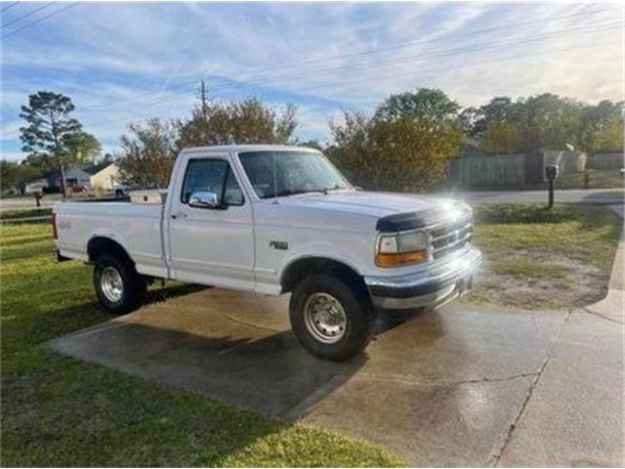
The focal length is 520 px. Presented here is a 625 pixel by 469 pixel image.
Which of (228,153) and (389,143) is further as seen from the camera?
(389,143)

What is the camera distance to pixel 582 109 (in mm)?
60406

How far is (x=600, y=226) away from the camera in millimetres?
12078

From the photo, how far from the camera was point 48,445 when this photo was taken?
3.52 m

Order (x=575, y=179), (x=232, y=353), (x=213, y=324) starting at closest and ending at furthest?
1. (x=232, y=353)
2. (x=213, y=324)
3. (x=575, y=179)

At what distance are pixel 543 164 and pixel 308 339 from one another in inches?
1277

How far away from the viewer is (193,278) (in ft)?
19.0

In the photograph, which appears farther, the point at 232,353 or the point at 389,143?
the point at 389,143

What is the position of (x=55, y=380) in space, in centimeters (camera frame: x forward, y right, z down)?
(463, -229, 130)

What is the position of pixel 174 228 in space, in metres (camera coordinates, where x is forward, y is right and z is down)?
(5.81, -1.54, -0.07)

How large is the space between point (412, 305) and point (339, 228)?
89cm

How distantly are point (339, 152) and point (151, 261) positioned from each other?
31.8 feet

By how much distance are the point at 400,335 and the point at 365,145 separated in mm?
10089

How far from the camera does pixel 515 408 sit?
370cm

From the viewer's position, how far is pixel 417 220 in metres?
4.38

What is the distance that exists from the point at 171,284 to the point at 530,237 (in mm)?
7332

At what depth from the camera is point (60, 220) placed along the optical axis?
735cm

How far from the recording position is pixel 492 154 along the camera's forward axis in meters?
39.3

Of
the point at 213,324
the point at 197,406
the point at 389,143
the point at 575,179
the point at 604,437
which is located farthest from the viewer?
the point at 575,179

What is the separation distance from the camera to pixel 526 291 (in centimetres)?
674

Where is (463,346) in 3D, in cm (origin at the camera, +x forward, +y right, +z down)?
(494, 143, 106)

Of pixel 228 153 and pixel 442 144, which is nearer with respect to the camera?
pixel 228 153

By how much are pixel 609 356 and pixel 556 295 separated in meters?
2.05
